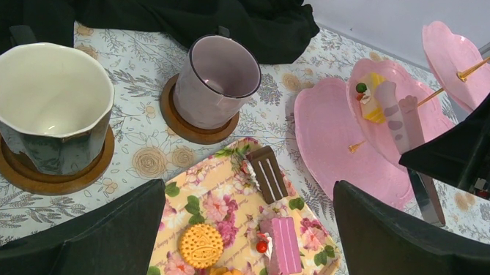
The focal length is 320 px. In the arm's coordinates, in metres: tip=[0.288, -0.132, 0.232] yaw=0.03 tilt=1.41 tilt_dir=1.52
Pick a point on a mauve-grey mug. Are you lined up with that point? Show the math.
Mauve-grey mug: at (219, 79)
Spot straight below the gripper: (154, 260)
Offset right in the picture ≈ 0.044 m
Offset up in the picture ≈ 0.232 m
Picture right, in the arm's axes = (cos(yaw), sin(yaw)) = (cos(0.03), sin(0.03)) = (1.000, 0.030)
Picture up, in the arm's axes = (-sin(yaw), cos(yaw)) = (-0.030, 1.000)
Move = offset right × picture right + offset up × picture up = 0.044 × (1.000, 0.030) + 0.232 × (-0.030, 1.000) = (0.037, 0.233) m
Goal = tip + move = (0.288, -0.132) + (0.037, 0.233) = (0.325, 0.101) m
Distance to move = √(0.037² + 0.233²) = 0.236 m
Lined up (within 0.02 m)? 0.236 ≥ 0.02, so no
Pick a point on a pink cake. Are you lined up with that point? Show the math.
Pink cake: at (286, 265)
Spot straight below the gripper: (154, 260)
Offset right in the picture ≈ 0.142 m
Offset up in the picture ≈ 0.001 m
Picture right, in the arm's axes = (cos(yaw), sin(yaw)) = (cos(0.03), sin(0.03)) = (1.000, 0.030)
Picture up, in the arm's axes = (-sin(yaw), cos(yaw)) = (-0.030, 1.000)
Move = offset right × picture right + offset up × picture up = 0.142 × (1.000, 0.030) + 0.001 × (-0.030, 1.000) = (0.142, 0.005) m
Goal = tip + move = (0.288, -0.132) + (0.142, 0.005) = (0.430, -0.127) m
Distance to move = √(0.142² + 0.005²) = 0.142 m
Lined up (within 0.02 m)? 0.142 ≥ 0.02, so no
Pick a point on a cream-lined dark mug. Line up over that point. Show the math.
Cream-lined dark mug: at (46, 85)
Spot straight below the gripper: (154, 260)
Offset right in the picture ≈ -0.128 m
Offset up in the picture ≈ 0.125 m
Picture right, in the arm's axes = (cos(yaw), sin(yaw)) = (cos(0.03), sin(0.03)) = (1.000, 0.030)
Picture up, in the arm's axes = (-sin(yaw), cos(yaw)) = (-0.030, 1.000)
Move = offset right × picture right + offset up × picture up = -0.128 × (1.000, 0.030) + 0.125 × (-0.030, 1.000) = (-0.132, 0.121) m
Goal = tip + move = (0.288, -0.132) + (-0.132, 0.121) = (0.156, -0.011) m
Distance to move = √((-0.132)² + 0.121²) = 0.179 m
Already lined up (within 0.02 m)? 0.179 ≥ 0.02, so no
